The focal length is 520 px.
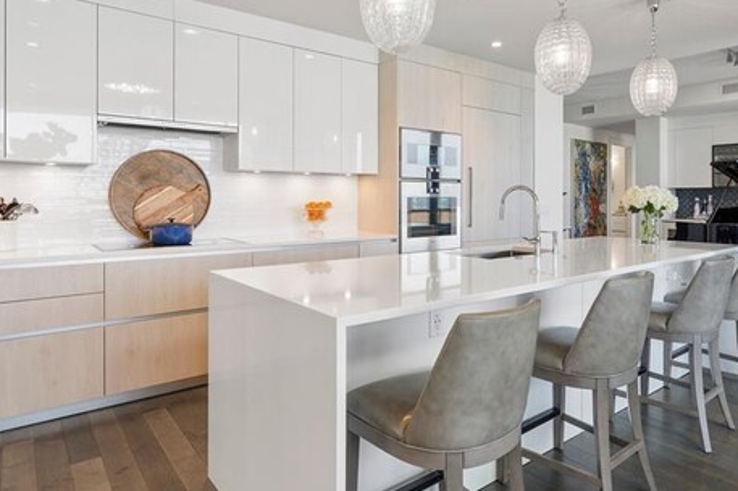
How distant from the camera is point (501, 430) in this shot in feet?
4.80

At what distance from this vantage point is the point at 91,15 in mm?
3375

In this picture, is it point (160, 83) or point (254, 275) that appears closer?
point (254, 275)

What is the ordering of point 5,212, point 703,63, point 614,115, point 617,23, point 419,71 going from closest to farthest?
point 5,212 < point 617,23 < point 419,71 < point 703,63 < point 614,115

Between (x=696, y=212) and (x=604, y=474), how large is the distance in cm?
740

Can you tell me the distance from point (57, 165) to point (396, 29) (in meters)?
2.60

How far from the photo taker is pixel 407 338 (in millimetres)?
1986

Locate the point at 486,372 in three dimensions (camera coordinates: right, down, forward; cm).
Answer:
(32, 34, 137)

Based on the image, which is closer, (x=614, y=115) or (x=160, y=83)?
(x=160, y=83)

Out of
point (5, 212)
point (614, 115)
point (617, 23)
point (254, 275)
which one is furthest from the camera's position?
point (614, 115)

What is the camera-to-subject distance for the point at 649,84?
3.29 metres

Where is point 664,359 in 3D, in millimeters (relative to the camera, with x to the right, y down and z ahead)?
(1843, 711, 3072)

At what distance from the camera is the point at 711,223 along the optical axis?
17.8 ft

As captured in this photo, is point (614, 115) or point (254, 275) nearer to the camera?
point (254, 275)

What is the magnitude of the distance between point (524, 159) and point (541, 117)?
0.59 meters

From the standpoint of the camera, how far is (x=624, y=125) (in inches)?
368

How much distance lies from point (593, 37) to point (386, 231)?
2.46 m

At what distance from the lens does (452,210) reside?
16.1ft

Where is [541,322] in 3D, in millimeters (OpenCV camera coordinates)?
(844, 373, 2457)

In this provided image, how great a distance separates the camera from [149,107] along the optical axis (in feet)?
11.8

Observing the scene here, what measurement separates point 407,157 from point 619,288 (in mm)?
2960

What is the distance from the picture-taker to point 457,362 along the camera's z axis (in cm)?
133

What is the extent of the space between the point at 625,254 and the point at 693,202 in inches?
247
